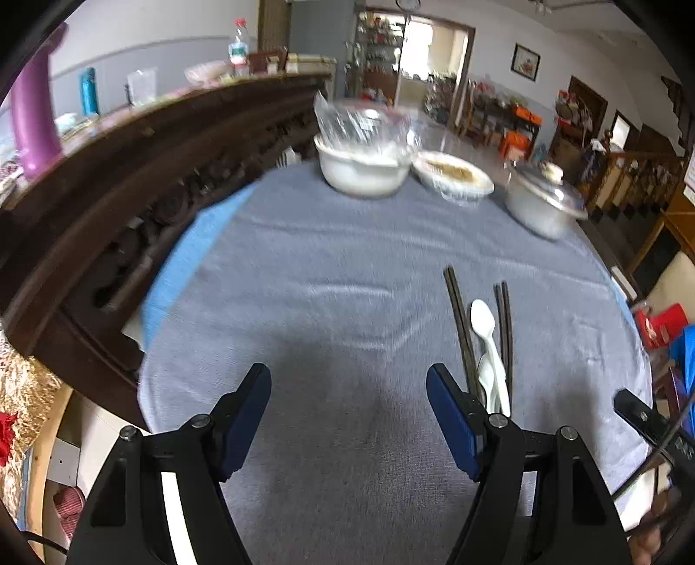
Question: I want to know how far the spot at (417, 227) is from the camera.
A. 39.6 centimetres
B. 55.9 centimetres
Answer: A. 39.6 centimetres

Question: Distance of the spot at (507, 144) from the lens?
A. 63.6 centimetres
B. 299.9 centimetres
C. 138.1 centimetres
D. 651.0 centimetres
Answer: B. 299.9 centimetres

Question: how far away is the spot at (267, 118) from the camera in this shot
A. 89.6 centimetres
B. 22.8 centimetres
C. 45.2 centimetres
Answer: C. 45.2 centimetres

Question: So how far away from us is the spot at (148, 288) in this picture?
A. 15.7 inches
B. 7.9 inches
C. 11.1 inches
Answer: C. 11.1 inches

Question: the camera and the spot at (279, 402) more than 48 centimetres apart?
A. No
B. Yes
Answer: A. No

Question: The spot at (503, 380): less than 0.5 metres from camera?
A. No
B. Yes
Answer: B. Yes

